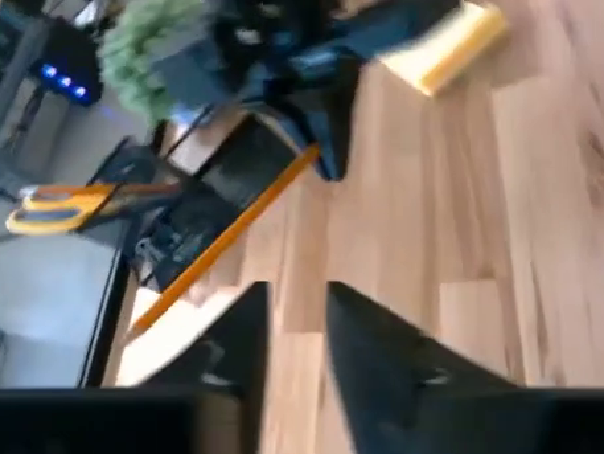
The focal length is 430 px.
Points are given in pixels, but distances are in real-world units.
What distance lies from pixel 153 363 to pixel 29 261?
279.9cm

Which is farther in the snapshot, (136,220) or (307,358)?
(136,220)

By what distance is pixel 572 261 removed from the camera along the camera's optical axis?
0.258 meters

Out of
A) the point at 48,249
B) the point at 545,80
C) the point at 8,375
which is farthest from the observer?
the point at 48,249

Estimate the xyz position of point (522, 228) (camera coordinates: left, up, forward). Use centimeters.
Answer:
(-13.8, -0.1, 28.0)

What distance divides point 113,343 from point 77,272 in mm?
2074

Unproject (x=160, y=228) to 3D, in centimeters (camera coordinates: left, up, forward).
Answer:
(15.3, -0.1, 45.1)

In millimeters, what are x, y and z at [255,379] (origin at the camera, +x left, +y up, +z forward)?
(7, -22, 62)

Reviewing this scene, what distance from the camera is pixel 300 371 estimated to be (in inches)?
12.95

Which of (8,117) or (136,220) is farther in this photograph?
(8,117)

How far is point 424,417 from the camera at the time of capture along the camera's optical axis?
5.7cm

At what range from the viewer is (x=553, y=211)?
274mm

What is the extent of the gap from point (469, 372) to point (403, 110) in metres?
0.337

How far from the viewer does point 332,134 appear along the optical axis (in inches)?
10.07

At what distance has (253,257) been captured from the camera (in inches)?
16.00

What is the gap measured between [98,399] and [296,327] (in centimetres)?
32.2

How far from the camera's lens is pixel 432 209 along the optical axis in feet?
1.053

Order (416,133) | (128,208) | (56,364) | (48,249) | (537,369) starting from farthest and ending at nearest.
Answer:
(48,249) → (56,364) → (128,208) → (416,133) → (537,369)

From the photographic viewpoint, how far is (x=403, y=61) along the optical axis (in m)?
0.381

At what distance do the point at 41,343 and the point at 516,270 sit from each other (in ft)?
8.271

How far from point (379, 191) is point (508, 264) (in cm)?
11.4

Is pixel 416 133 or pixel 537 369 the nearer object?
pixel 537 369

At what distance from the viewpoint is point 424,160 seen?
34.2 cm
